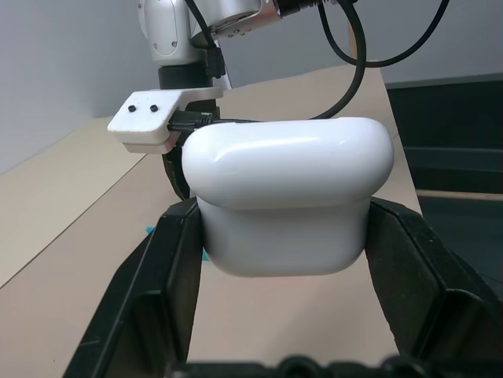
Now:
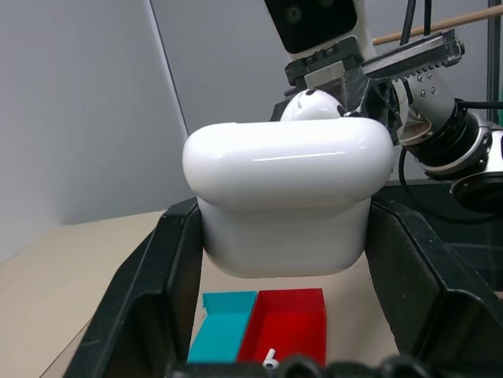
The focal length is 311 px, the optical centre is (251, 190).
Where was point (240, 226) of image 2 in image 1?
moved
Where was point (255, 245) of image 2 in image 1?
moved
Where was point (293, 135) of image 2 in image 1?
moved
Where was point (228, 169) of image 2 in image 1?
moved
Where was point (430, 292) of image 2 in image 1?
on the gripper
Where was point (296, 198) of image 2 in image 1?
moved
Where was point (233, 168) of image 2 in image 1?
moved
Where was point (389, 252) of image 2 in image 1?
on the gripper
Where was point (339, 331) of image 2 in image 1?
hidden
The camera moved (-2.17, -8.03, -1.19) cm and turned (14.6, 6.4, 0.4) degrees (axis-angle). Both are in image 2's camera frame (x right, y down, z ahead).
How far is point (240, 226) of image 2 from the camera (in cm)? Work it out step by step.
Match in image 1: it moved, so can't triangulate
Depth by eye ≈ 8.7 cm
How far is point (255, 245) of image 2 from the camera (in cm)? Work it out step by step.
Match in image 1: it moved, so can't triangulate
Depth by eye ≈ 8.9 cm
